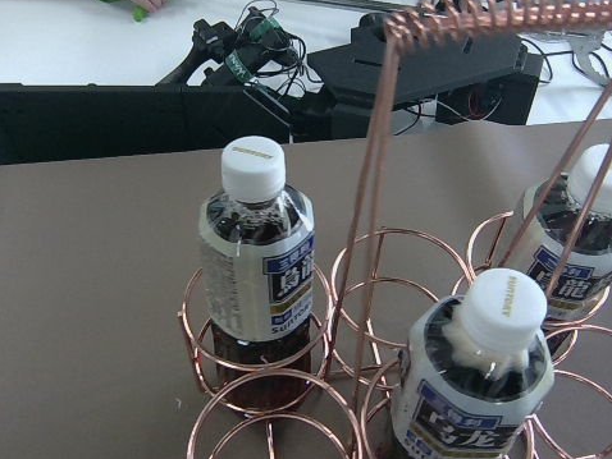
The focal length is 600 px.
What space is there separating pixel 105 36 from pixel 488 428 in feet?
2.77

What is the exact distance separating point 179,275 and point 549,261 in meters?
0.30

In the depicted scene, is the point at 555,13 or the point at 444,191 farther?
the point at 444,191

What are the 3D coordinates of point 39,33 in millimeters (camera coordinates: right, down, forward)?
(-408, -300, 905)

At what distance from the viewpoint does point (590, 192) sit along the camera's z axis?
0.23m

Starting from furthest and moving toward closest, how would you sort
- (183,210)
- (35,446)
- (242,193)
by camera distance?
(183,210)
(35,446)
(242,193)

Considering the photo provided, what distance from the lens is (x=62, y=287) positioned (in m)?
0.49

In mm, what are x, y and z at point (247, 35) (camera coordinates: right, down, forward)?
(-73, -244, 743)

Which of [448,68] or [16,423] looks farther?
[448,68]

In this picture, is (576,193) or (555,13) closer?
(555,13)

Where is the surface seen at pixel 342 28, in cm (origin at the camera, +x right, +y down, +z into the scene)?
(5.6, -31.1, 91.8)

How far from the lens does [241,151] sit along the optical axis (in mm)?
282

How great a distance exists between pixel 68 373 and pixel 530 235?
33.6 centimetres

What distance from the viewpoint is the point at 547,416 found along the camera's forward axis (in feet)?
1.40

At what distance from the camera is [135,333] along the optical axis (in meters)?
0.46

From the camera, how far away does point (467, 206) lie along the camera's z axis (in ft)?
1.82

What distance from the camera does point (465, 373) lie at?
24.7cm

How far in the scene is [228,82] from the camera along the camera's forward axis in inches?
28.00

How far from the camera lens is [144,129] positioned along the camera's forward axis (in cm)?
61.3

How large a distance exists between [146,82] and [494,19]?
0.73 metres

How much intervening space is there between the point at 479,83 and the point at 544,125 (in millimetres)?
116

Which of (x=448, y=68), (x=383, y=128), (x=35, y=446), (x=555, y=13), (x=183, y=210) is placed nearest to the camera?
(x=555, y=13)

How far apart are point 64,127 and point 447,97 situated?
0.44 m
